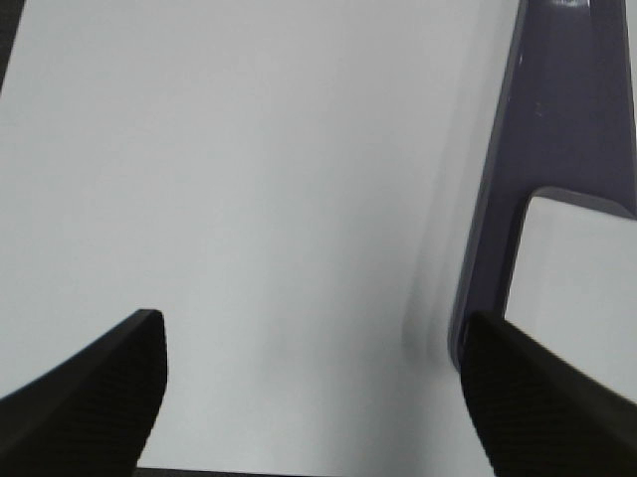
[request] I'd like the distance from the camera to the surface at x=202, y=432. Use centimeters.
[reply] The surface at x=202, y=432 sits about 32.6 cm away.
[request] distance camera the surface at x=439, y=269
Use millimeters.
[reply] 350 mm.
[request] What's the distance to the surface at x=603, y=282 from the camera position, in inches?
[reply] Approximately 13.9 in.
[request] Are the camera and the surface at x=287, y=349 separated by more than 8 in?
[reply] yes
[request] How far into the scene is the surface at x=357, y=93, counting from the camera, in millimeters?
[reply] It's roughly 372 mm from the lens.
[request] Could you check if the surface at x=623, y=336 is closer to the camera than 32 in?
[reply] yes
